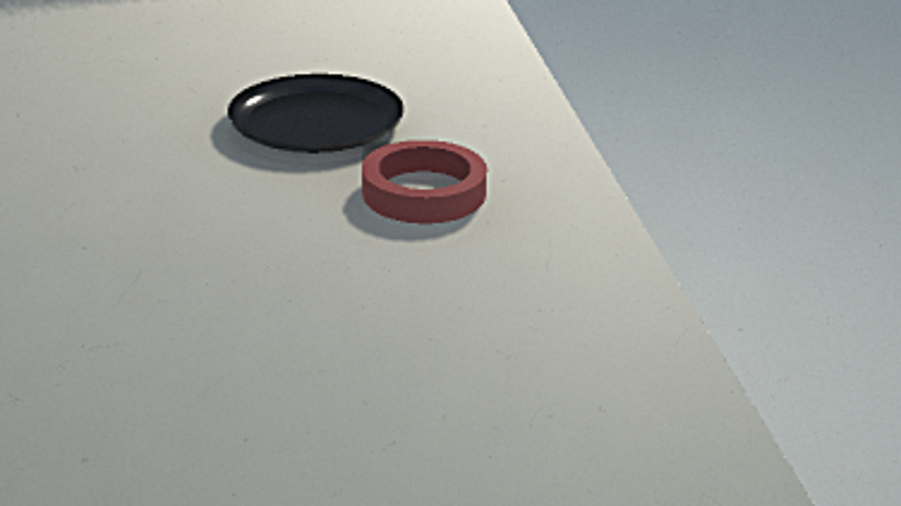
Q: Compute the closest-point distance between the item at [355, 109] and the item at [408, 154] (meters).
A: 0.03
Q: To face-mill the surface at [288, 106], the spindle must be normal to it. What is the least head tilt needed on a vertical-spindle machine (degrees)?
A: 1
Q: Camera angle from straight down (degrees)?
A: 58
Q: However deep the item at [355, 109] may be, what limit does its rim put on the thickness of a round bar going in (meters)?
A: 0.16
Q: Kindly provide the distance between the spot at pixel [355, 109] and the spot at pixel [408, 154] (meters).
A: 0.13
